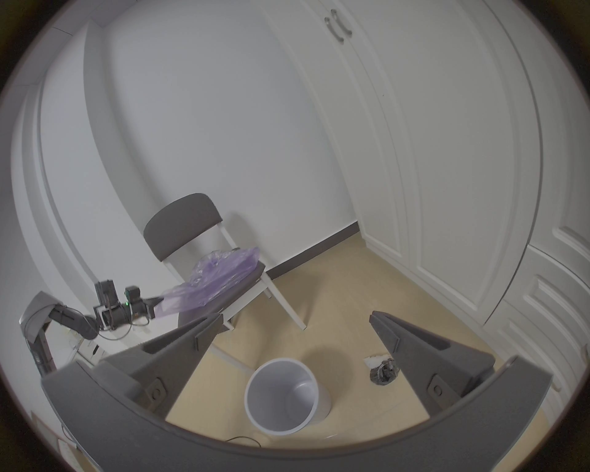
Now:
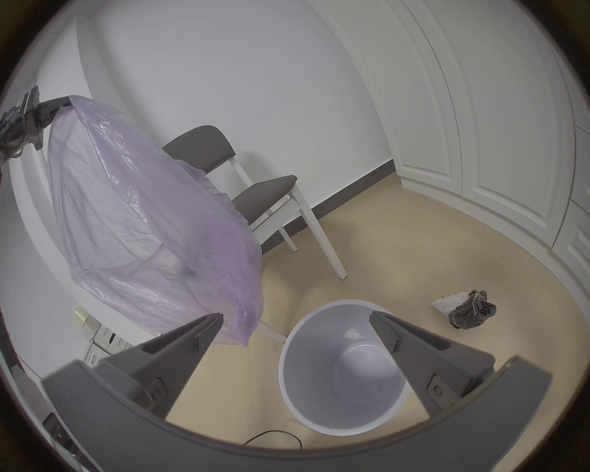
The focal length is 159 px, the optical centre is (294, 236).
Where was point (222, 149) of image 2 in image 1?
[210, 217]
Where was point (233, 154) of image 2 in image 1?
[220, 220]
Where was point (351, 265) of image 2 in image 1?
[311, 318]
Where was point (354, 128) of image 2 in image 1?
[328, 193]
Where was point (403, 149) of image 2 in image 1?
[365, 221]
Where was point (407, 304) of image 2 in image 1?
[346, 356]
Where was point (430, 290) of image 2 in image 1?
[365, 347]
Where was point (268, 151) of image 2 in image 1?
[250, 212]
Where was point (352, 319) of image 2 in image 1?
[294, 368]
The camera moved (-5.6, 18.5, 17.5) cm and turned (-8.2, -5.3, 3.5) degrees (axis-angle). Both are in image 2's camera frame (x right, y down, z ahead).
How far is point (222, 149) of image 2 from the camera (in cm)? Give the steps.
In image 1: (210, 217)
Lens distortion: too large to triangulate
Depth ≈ 58.4 cm
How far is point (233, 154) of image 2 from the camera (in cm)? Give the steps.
In image 1: (220, 220)
Lens distortion: too large to triangulate
Depth ≈ 62.1 cm
